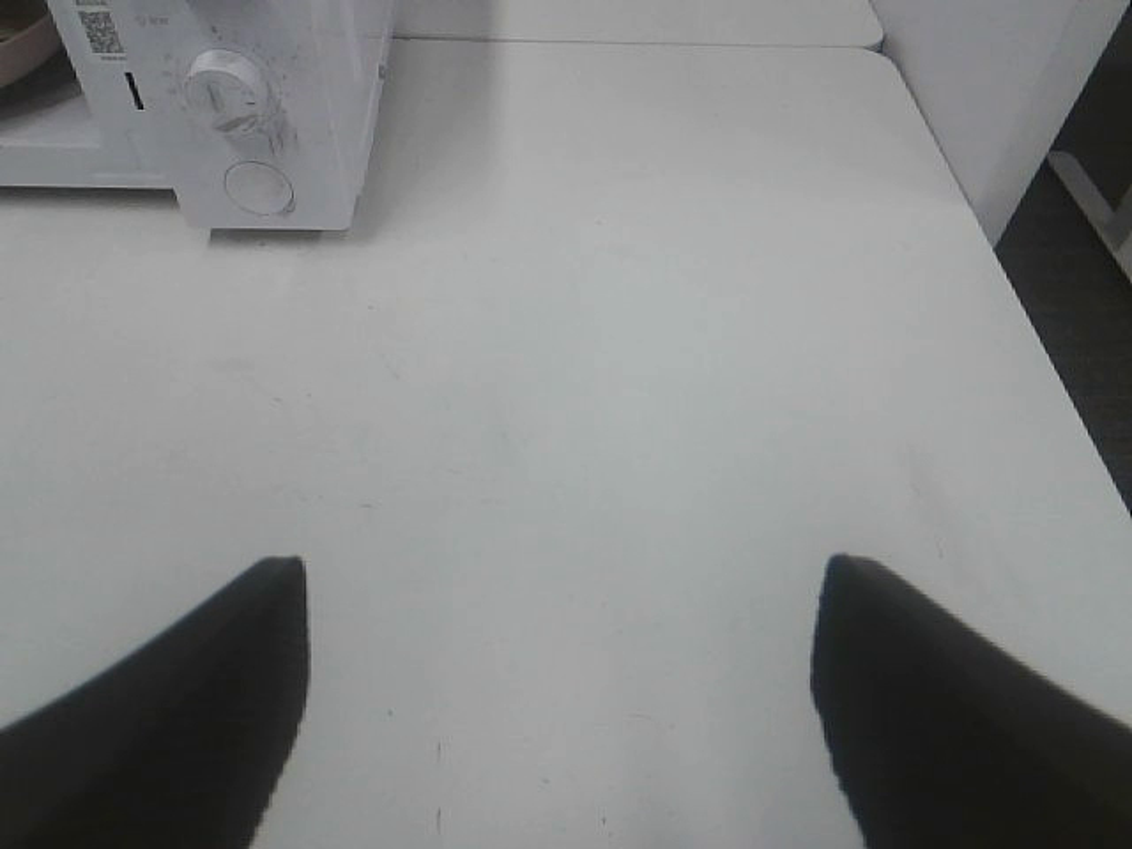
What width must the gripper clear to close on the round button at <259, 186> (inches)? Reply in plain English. Probably around 1.4 in.
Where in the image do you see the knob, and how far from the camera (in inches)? <223, 91>, 16.7 in
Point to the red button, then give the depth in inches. This photo doesn't show any red button.
